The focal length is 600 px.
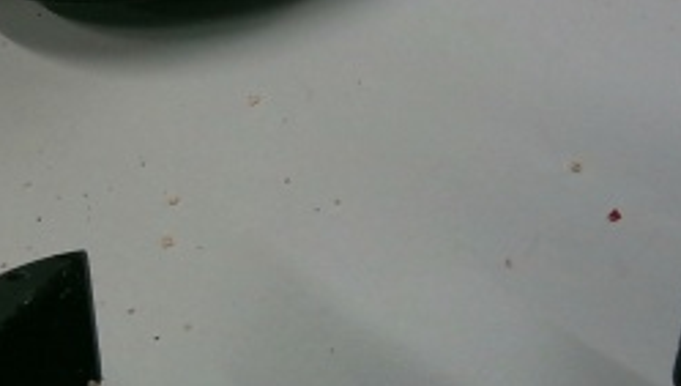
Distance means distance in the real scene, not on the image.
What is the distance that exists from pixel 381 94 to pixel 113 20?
111mm

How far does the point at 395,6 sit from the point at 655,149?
9.0 centimetres

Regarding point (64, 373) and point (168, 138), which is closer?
point (64, 373)

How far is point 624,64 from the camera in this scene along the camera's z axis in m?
0.161

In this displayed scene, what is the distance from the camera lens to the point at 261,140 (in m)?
0.167

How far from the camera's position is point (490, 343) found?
12.1cm

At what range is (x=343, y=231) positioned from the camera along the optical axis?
14.4 centimetres

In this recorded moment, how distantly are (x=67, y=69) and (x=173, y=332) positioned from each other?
4.52 inches

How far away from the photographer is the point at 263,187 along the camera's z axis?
0.514 ft

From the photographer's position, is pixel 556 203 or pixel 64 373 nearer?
pixel 64 373

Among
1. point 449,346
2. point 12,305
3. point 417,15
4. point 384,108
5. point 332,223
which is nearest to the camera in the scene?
point 12,305

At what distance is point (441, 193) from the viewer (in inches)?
5.75

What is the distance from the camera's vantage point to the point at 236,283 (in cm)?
14.0

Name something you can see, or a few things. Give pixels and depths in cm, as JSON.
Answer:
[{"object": "counter", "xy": [408, 162], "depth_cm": 15.4}]

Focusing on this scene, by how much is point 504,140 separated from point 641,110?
0.113 ft

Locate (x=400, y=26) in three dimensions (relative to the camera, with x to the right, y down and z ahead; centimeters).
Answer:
(1.9, -5.1, 18.7)

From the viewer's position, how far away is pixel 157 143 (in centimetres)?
17.4

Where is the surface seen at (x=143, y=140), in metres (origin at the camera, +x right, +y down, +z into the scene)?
(-0.058, -0.015, 0.175)
